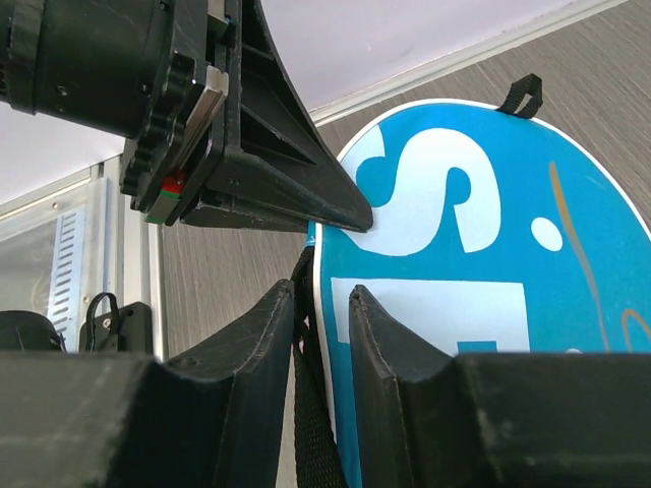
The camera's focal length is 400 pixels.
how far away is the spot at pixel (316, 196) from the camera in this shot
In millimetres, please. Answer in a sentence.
I'd say 156mm.
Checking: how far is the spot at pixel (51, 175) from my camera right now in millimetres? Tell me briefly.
477mm or so.
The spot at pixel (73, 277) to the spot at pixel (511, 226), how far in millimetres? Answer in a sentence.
I'd say 411mm.
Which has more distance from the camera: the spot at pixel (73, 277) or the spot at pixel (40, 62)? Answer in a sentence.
My answer is the spot at pixel (73, 277).
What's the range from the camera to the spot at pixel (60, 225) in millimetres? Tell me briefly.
Somewhere near 448mm.
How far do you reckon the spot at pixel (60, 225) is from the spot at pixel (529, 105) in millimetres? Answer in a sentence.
The distance is about 478mm.
